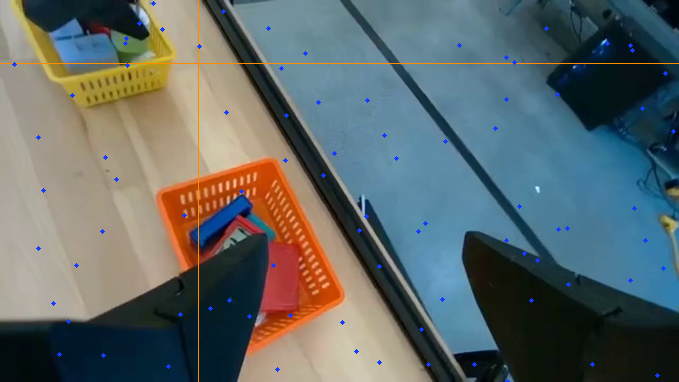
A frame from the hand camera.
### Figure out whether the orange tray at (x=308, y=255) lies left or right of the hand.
left

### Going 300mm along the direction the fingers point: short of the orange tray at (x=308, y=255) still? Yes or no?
no

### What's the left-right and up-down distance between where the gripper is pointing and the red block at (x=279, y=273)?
65mm to the left, then 127mm down

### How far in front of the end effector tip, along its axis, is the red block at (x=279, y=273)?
171mm

